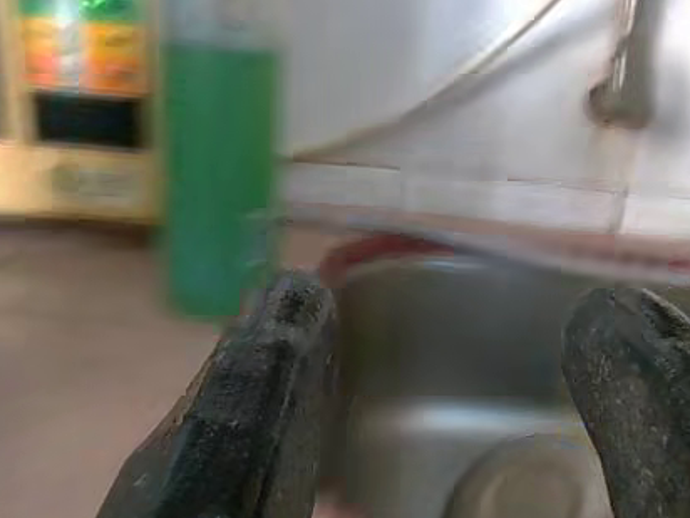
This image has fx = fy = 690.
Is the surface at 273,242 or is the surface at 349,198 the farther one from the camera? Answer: It's the surface at 349,198.
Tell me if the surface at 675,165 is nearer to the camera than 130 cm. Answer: yes
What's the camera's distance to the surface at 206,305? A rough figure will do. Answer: Maybe 33 cm.
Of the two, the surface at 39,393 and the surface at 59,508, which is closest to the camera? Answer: The surface at 59,508 is closer.
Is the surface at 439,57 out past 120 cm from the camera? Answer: no
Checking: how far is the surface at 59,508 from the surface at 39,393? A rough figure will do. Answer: Best guess: 7 cm.
